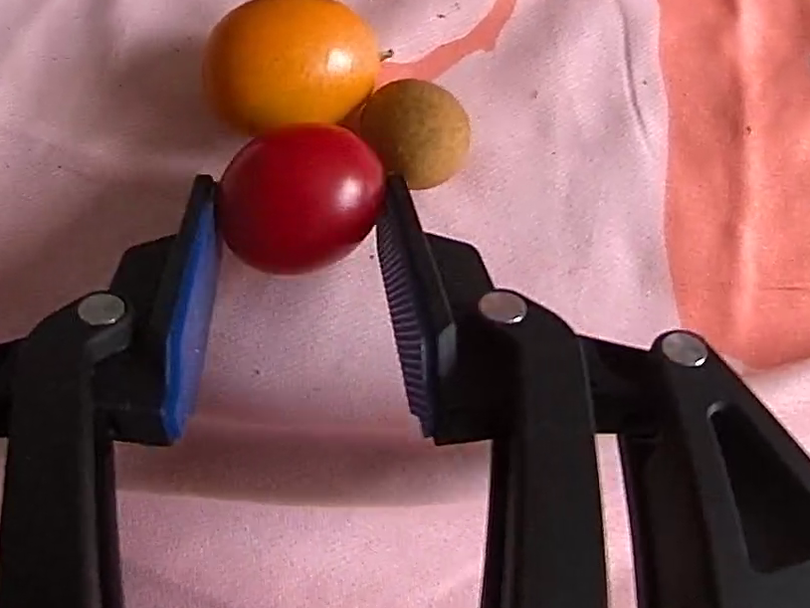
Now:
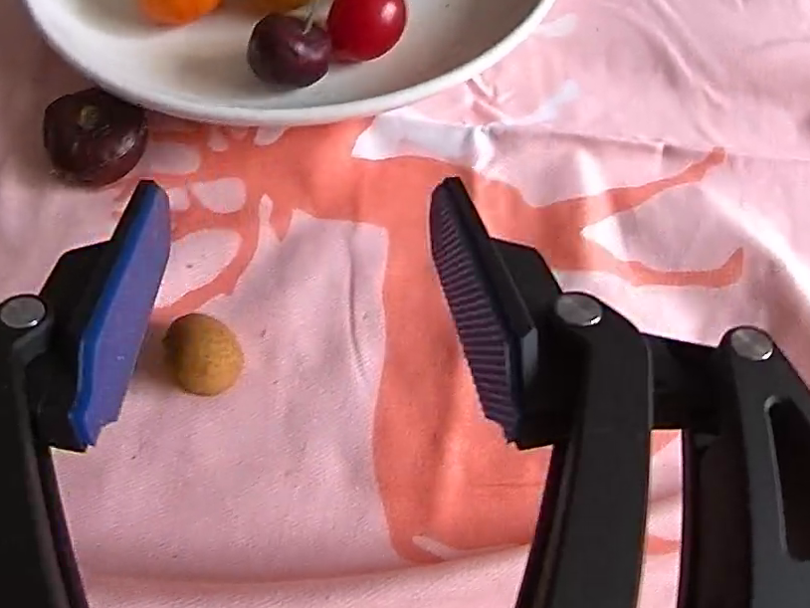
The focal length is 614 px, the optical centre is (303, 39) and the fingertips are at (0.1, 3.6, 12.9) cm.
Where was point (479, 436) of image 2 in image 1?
[767, 229]
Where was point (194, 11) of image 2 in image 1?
out of view
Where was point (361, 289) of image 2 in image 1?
[638, 51]
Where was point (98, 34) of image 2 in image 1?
out of view
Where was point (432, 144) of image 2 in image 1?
out of view
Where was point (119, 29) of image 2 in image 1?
out of view
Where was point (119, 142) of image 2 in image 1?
out of view
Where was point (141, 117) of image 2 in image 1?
out of view
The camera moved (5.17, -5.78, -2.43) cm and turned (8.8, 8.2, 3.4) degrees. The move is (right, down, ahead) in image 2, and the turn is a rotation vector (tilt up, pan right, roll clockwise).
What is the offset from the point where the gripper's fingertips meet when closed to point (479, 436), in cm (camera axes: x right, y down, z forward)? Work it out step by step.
In image 1: (767, 229)
Lens distortion: too large to triangulate
Estimated depth ≈ 14.8 cm
Right of the camera ≈ 5.2 cm
Down from the camera ≈ 11.7 cm
From the fingertips = (right, down, depth) − fingertips = (5.2, 11.7, 14.8) − (0.1, 3.6, 12.9) = (5.1, 8.1, 1.9) cm
If I closed now, would that point be between the fingertips? no
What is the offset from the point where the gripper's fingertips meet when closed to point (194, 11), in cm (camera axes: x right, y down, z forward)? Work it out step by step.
In image 1: out of view, so can't triangulate
Estimated depth ≈ 24.3 cm
Right of the camera = (x − centre x) × depth ÷ focal length = (194 − 303) × 24.3 ÷ 614 = -4.3 cm
Down from the camera = (y − centre y) × depth ÷ focal length = (11 − 39) × 24.3 ÷ 614 = -1.1 cm
From the fingertips = (right, down, depth) − fingertips = (-4.3, -1.1, 24.3) − (0.1, 3.6, 12.9) = (-4.4, -4.7, 11.4) cm
If I closed now, would that point be between the fingertips? no
